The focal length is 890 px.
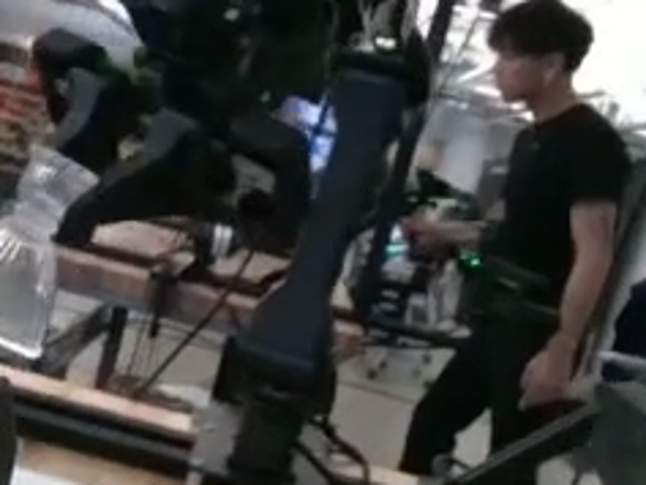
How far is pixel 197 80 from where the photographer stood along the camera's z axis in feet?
1.500

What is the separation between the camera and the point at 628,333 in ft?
11.871

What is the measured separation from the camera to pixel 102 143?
18.42 inches

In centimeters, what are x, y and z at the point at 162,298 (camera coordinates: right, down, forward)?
(-33.5, 11.6, 180.1)

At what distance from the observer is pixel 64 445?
2.473 ft

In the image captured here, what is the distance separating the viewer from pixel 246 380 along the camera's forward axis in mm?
770

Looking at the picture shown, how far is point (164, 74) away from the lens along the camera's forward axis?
0.465 metres

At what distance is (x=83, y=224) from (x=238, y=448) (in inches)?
16.05

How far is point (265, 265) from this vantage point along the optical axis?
1933mm

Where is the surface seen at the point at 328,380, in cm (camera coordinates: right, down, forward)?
(0.3, 12.0, 76.9)

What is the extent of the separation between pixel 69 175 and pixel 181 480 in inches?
16.34

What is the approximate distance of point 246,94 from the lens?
477 millimetres

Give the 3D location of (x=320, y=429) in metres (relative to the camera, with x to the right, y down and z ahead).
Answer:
(-0.004, 0.175, 0.828)

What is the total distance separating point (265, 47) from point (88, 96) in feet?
0.331

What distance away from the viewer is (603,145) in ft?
7.250
